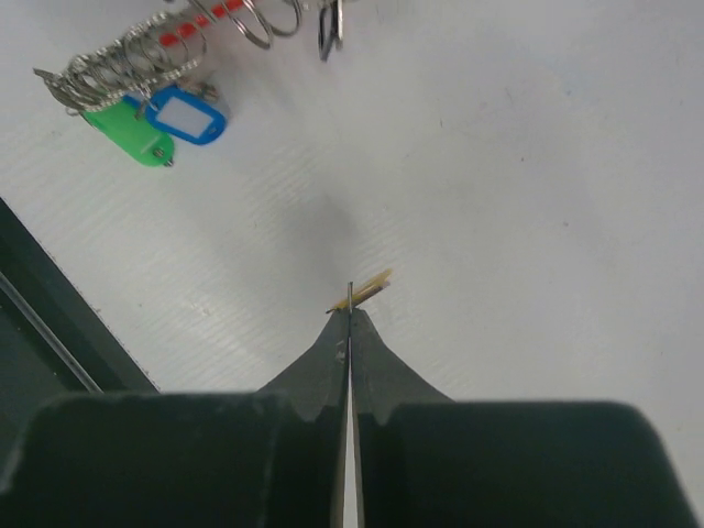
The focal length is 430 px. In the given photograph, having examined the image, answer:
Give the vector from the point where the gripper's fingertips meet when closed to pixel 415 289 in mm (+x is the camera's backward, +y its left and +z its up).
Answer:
(-107, -38, 6)

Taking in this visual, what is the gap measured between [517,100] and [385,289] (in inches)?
5.30

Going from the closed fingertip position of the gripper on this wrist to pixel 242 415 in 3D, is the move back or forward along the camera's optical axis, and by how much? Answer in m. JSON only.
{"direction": "back", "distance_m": 0.117}

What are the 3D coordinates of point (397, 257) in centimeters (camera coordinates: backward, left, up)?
(-25.3, -2.6, 0.7)

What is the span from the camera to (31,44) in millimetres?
220

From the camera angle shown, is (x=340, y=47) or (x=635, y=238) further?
(x=635, y=238)

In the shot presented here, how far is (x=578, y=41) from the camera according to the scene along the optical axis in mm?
247

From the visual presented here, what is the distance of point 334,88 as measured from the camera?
0.237 meters

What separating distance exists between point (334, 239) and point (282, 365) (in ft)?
0.267

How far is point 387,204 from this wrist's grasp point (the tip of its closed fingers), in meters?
0.116

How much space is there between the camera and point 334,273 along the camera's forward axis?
9.88 inches

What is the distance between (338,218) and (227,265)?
2.71 inches

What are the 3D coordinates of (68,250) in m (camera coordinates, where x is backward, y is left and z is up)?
(-0.235, 0.157, 0.011)

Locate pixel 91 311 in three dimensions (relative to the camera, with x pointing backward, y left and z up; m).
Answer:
(-0.242, 0.148, -0.024)

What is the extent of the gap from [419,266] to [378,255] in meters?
0.025

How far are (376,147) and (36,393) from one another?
23.8 centimetres

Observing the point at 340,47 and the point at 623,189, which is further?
the point at 623,189

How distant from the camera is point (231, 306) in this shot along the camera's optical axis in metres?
0.248

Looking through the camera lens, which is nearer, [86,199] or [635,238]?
[86,199]

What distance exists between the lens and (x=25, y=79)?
222 millimetres

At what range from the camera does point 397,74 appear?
240 mm

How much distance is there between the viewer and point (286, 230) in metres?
0.245

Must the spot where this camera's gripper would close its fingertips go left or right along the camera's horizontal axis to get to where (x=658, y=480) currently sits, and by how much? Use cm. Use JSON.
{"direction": "right", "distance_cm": 2.3}

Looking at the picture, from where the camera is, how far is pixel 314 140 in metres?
0.240

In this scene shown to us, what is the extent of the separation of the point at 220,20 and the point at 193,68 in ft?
0.097
